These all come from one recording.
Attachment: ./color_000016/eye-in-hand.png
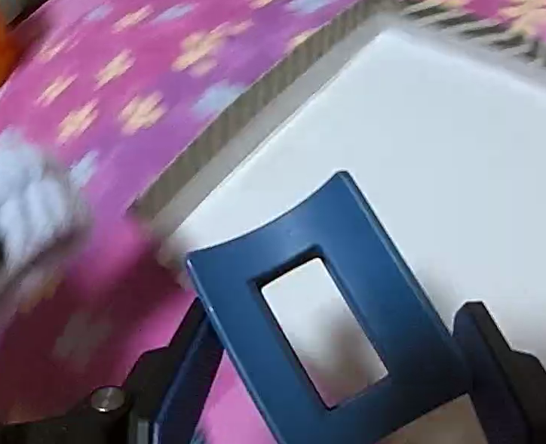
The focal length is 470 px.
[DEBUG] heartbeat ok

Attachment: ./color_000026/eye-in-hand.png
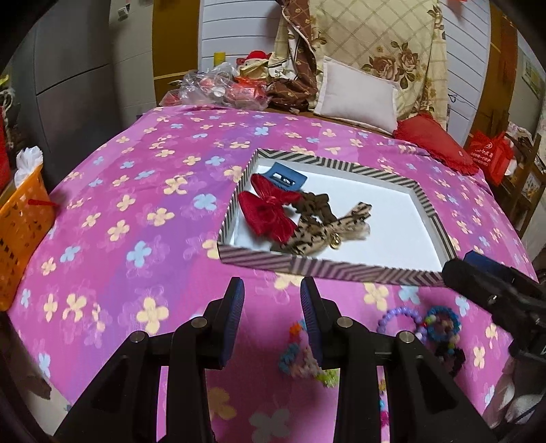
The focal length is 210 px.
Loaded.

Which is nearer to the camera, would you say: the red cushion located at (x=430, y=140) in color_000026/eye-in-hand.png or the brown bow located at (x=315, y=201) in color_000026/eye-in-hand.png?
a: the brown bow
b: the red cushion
a
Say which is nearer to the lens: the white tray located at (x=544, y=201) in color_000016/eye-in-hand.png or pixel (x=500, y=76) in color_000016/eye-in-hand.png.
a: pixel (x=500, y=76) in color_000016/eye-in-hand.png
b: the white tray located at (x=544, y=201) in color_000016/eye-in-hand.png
b
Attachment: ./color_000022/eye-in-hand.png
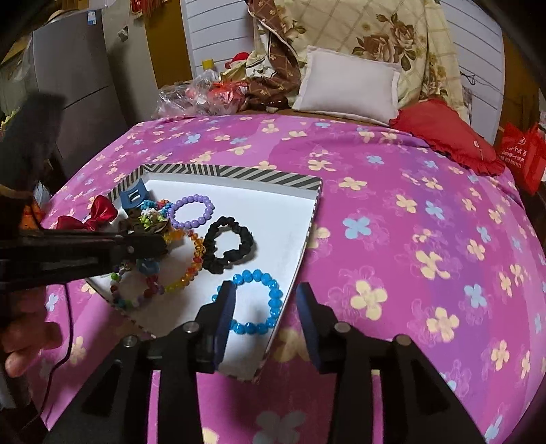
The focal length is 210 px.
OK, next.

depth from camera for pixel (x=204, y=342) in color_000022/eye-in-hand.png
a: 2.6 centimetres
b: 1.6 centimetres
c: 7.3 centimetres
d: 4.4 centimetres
c
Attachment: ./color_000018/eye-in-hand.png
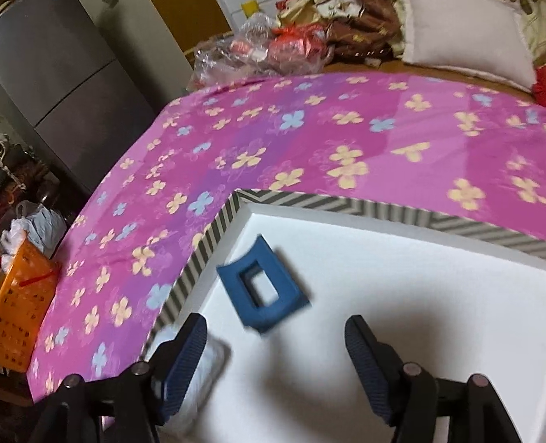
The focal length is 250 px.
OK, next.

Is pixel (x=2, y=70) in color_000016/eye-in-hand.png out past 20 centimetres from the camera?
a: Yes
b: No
a
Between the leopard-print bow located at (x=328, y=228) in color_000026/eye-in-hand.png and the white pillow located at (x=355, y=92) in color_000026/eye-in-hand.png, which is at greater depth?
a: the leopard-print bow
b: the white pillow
b
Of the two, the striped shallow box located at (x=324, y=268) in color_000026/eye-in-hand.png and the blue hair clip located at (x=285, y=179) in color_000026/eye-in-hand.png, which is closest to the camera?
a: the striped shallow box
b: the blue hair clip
a
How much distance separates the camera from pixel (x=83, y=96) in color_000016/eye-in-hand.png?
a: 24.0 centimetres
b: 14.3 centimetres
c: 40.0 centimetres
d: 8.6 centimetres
c
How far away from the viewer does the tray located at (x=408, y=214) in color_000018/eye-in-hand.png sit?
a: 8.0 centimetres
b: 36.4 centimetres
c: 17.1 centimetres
c
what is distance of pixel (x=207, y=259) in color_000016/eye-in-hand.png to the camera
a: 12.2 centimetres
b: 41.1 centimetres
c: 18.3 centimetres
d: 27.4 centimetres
a
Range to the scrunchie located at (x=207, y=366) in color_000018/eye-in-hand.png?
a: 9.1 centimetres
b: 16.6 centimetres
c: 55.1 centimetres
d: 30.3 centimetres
b
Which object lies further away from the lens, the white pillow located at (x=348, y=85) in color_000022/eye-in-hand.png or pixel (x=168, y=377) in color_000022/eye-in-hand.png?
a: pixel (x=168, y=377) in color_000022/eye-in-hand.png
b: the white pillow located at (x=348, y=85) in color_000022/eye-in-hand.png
b
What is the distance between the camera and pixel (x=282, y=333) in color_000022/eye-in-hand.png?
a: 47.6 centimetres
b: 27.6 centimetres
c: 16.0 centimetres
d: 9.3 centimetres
c
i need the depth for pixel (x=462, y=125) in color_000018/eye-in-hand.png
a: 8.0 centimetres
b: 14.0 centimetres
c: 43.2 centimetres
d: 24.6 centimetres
d
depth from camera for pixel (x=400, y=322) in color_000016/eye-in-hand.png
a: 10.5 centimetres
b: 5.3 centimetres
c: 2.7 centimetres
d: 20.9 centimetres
a
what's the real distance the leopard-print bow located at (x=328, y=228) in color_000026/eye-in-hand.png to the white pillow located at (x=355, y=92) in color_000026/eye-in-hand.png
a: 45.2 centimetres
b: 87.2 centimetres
b
